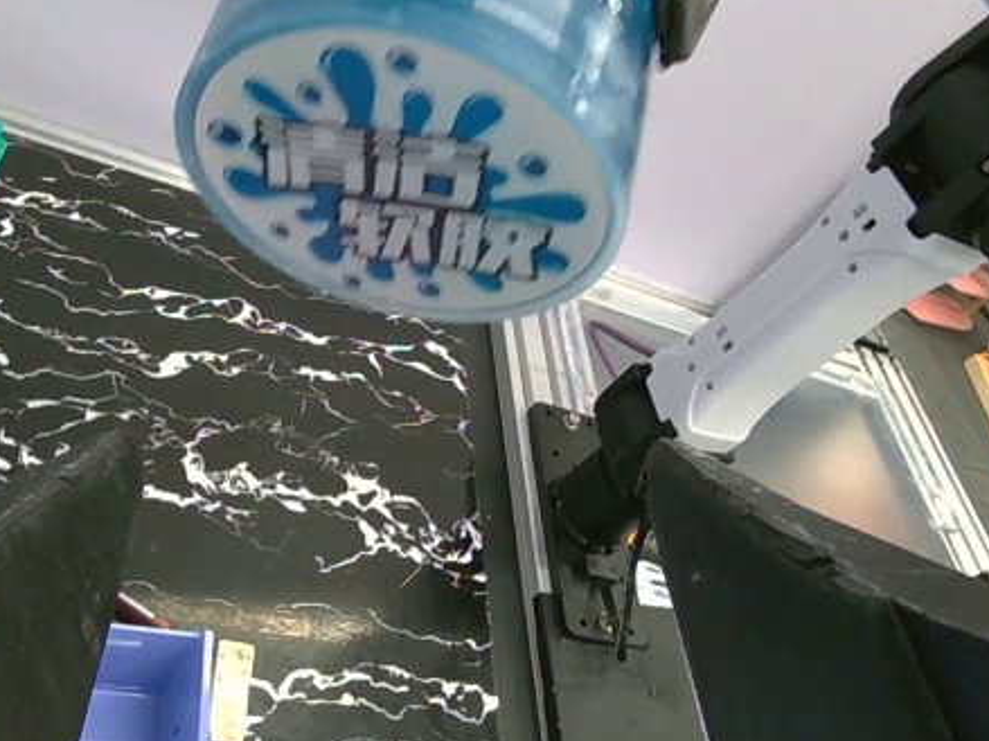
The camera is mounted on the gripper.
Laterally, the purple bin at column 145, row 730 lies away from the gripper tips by 13.2 centimeters to the left.
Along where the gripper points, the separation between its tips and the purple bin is 5.5 centimeters.
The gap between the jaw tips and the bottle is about 6.4 centimeters.
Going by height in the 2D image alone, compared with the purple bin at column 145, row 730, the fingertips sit higher.
